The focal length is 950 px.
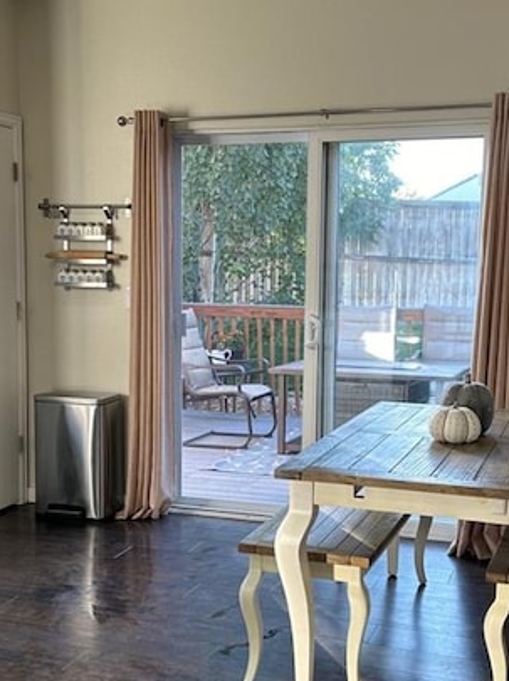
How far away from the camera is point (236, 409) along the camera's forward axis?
5512 mm

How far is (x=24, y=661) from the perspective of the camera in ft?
10.6

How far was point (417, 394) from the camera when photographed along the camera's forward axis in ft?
15.6

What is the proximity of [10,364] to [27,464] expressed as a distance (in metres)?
0.60

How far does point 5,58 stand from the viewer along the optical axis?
16.8ft

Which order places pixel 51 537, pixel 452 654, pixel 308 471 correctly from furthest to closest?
1. pixel 51 537
2. pixel 452 654
3. pixel 308 471

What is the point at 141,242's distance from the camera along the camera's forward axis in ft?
16.2

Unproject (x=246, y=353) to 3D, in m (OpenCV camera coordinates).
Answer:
(-0.05, 0.08, 5.25)

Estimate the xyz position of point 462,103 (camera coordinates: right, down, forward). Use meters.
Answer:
(0.97, -1.10, 4.50)

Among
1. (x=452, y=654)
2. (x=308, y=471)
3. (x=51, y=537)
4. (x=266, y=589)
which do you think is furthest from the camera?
(x=51, y=537)

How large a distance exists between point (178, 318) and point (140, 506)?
3.38 ft

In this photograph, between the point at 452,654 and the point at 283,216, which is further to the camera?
the point at 283,216

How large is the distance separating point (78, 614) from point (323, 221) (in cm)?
226

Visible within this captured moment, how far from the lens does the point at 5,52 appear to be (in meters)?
5.13

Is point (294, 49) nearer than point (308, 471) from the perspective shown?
No

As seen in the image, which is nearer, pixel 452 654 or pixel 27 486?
pixel 452 654

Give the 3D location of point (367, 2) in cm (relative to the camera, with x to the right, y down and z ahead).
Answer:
(54, -162, 464)

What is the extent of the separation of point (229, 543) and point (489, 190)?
2069mm

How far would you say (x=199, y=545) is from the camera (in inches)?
181

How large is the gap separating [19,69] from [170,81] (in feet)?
2.91

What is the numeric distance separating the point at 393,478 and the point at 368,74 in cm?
261

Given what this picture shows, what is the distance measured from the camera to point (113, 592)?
3931 millimetres

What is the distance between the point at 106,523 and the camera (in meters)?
5.01
